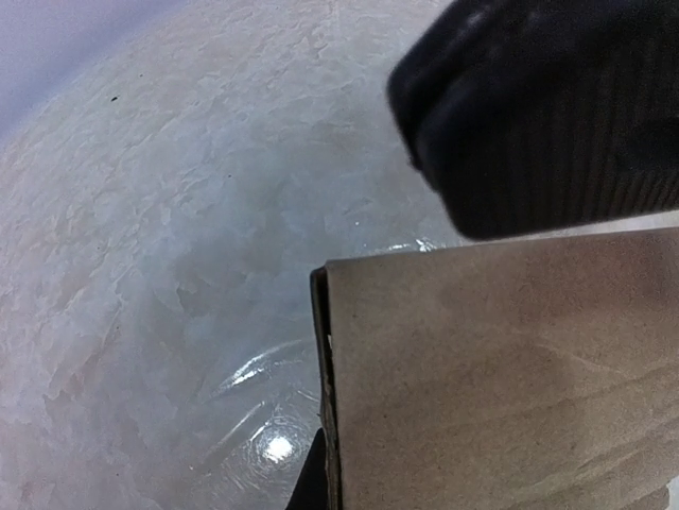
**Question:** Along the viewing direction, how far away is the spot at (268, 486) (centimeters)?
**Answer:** Depth: 14 centimeters.

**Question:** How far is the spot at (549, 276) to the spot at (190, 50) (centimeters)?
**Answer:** roughly 38 centimeters

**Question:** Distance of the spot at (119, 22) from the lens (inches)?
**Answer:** Looks like 14 inches.

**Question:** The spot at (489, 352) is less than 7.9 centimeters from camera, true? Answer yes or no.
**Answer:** yes

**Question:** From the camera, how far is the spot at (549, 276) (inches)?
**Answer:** Its depth is about 3 inches.

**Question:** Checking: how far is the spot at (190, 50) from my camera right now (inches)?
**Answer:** The camera is 13 inches from the spot at (190, 50).

